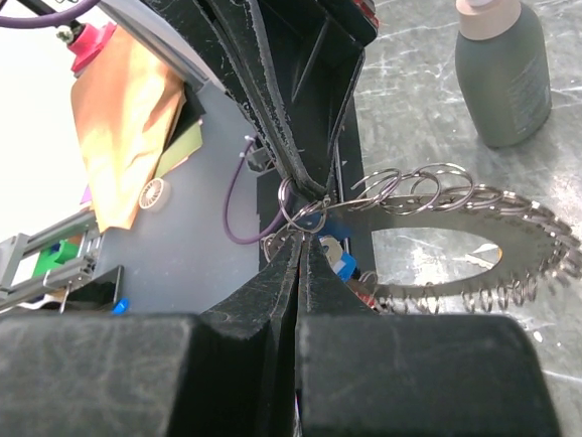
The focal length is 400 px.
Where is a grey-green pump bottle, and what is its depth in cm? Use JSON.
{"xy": [500, 54], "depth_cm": 32.0}
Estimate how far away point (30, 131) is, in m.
1.23
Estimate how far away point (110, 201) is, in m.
0.73
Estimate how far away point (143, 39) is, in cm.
73.6
